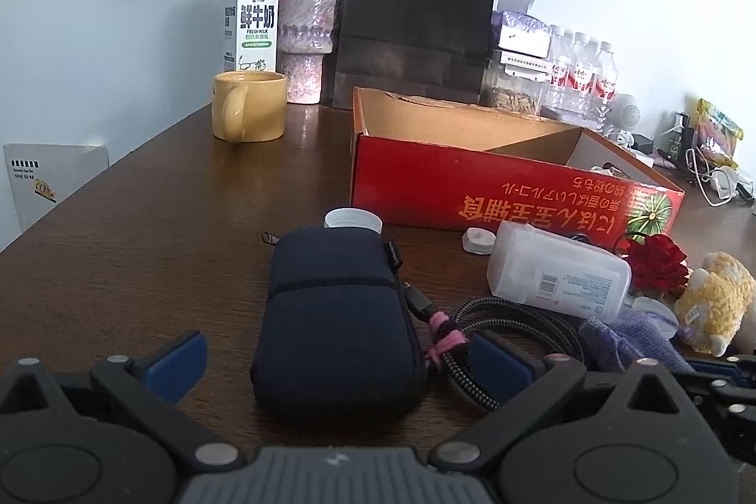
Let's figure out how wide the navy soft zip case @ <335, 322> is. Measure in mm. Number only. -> 70
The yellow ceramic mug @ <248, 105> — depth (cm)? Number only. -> 45.7
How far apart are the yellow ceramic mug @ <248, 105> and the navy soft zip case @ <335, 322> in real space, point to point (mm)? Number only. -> 351
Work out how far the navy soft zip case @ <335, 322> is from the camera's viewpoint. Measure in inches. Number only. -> 7.1
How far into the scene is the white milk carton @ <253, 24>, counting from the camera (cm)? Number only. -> 58.7
